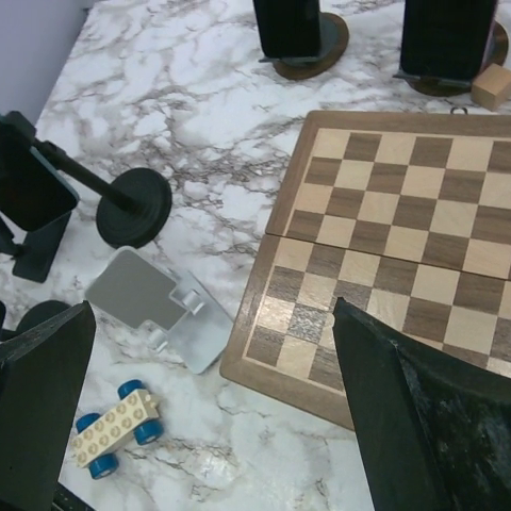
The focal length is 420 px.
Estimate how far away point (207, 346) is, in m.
0.423
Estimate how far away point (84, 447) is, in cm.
42.6
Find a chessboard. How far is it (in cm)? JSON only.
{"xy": [426, 218], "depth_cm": 35.0}
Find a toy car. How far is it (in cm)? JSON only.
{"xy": [104, 433], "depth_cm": 42.1}
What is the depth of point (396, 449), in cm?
9.3
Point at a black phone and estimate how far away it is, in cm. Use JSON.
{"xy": [289, 27], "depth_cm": 43.5}
